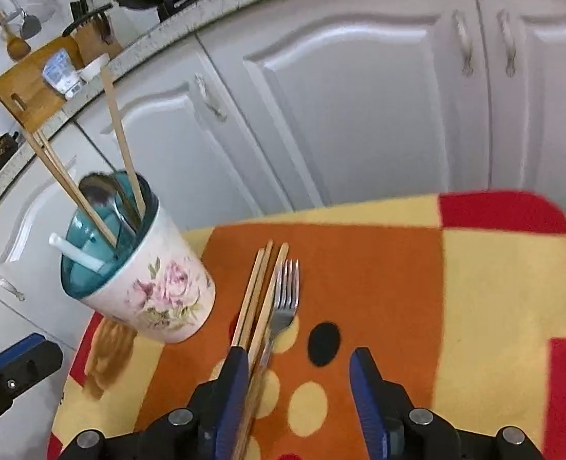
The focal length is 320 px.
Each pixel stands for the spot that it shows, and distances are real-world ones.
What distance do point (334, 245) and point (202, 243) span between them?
0.569 feet

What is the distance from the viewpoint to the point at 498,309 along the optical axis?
0.188 metres

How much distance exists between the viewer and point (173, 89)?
1.860ft

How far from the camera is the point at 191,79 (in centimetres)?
54.1

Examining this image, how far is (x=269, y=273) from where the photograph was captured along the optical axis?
302 mm

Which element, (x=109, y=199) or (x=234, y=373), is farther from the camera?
(x=109, y=199)

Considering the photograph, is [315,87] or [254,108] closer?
[315,87]

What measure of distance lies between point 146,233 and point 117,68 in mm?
497

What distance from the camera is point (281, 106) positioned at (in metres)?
0.553

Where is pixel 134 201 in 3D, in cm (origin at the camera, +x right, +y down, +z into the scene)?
(-14.4, -3.1, 28.5)

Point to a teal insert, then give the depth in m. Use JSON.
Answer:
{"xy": [83, 235], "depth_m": 0.279}

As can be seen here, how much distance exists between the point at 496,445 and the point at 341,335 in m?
0.178

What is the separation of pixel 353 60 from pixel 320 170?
25.2 centimetres

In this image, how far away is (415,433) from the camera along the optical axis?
65 millimetres

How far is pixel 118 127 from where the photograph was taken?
190mm

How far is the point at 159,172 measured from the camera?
0.781 meters

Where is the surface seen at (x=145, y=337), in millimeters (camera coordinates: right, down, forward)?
(-156, 116, 318)
